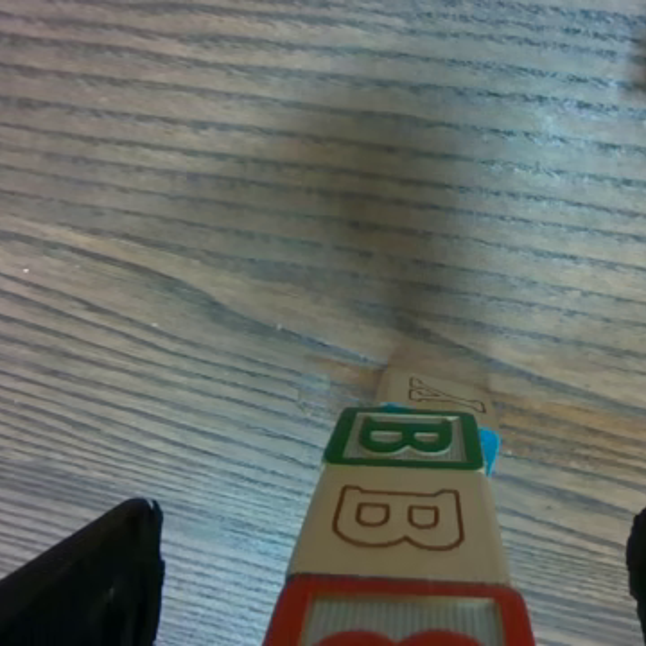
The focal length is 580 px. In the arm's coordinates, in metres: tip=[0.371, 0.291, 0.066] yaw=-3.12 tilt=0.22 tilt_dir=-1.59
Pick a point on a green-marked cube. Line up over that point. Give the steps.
Green-marked cube: pixel (393, 436)
Spot straight below the gripper: (410, 410)
Error right in the image ≈ -0.003 m
Error up in the image ≈ 0.008 m, after correcting for the viewing angle (in raw pixels, the point is below the landing spot)
Image right, in the arm's axes = (cos(yaw), sin(yaw)) = (cos(-3.12), sin(-3.12)) = (-1.000, -0.022)
Image up, in the arm's axes = (-sin(yaw), cos(yaw)) = (0.022, -1.000)
Move = error right × image right + error up × image up = -0.003 × (-1.000, -0.022) + 0.008 × (0.022, -1.000) = (0.003, -0.008) m
Goal = tip + move = (0.371, 0.291) + (0.003, -0.008) = (0.374, 0.283) m
Distance to move = √(0.003² + (-0.008)²) = 0.009 m
Lined up already (within 0.02 m)? 0.009 < 0.02, so yes
